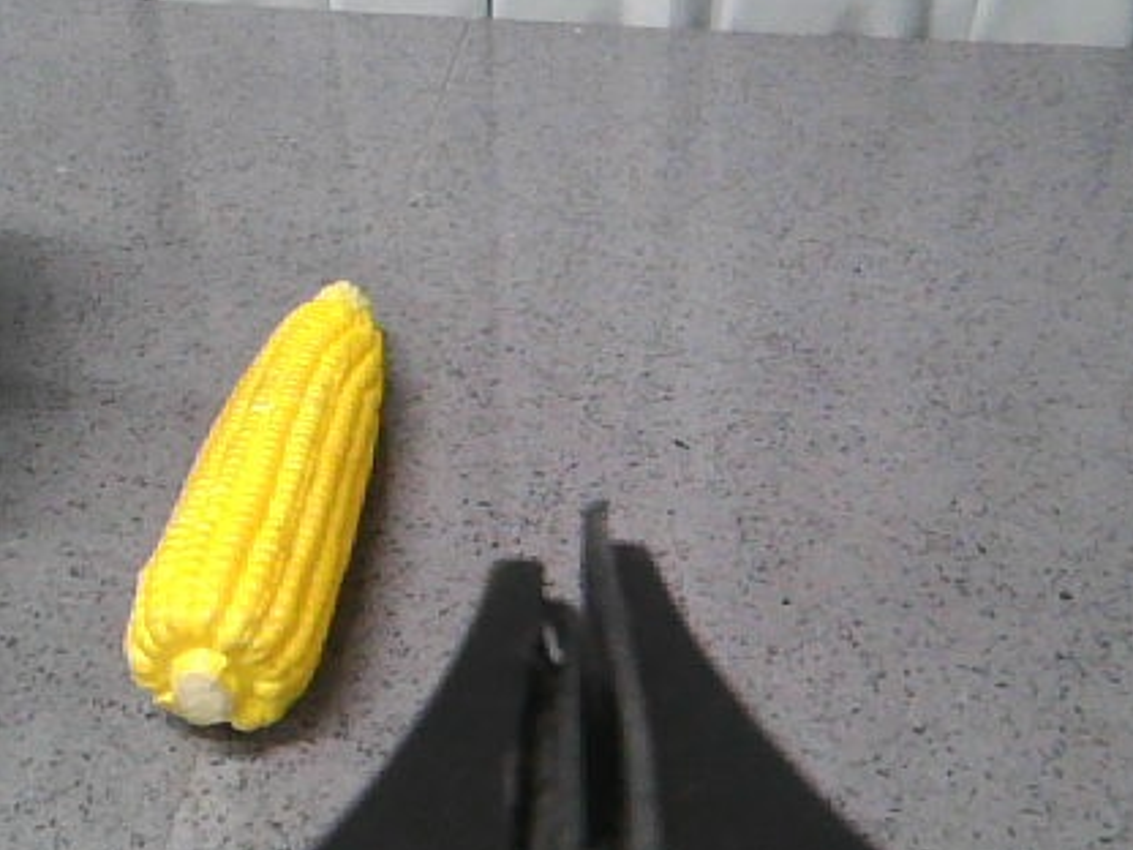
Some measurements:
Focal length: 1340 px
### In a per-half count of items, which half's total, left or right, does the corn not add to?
Right.

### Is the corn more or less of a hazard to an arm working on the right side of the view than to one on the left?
Less.

